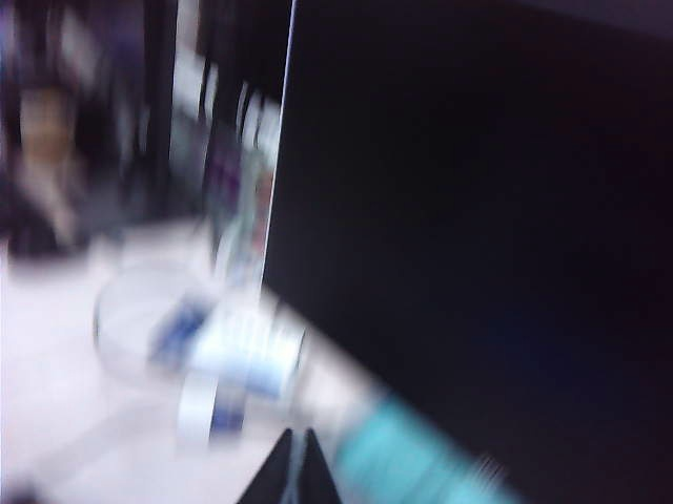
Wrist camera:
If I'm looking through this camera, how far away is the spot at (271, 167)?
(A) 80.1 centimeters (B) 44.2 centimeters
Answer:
(A) 80.1 centimeters
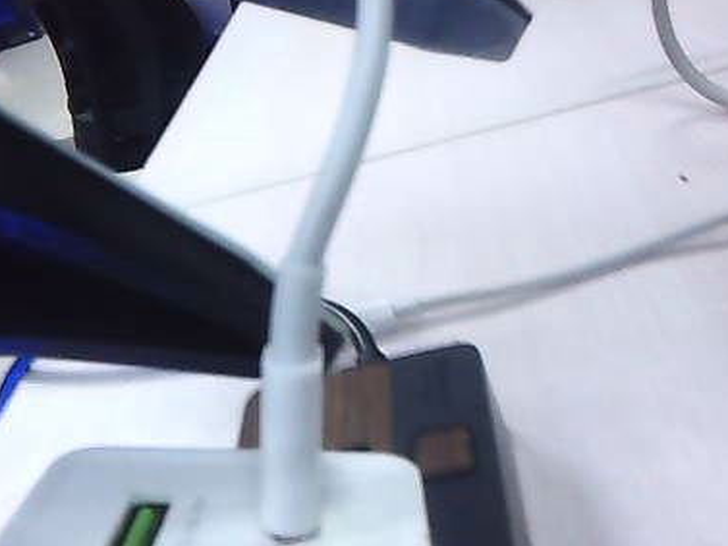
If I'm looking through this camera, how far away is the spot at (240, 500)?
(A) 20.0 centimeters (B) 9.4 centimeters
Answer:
(B) 9.4 centimeters
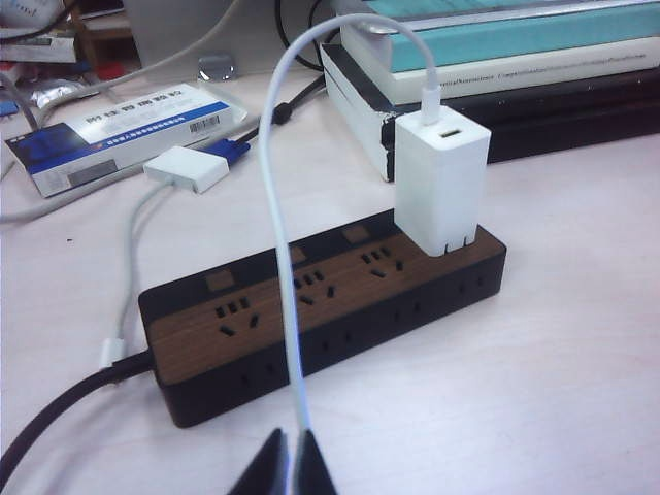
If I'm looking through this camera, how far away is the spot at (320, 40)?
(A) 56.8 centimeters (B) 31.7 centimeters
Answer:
(A) 56.8 centimeters
